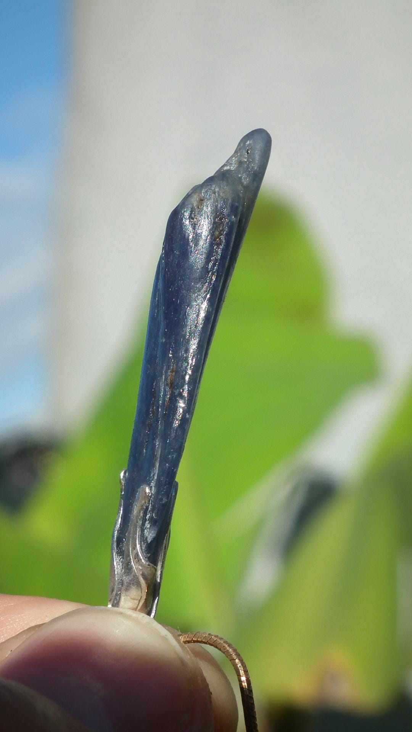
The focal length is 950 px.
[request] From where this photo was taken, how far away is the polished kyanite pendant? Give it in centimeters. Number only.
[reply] 9.7
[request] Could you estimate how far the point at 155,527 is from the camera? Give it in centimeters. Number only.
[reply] 9.6
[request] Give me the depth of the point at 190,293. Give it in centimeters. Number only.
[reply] 9.7
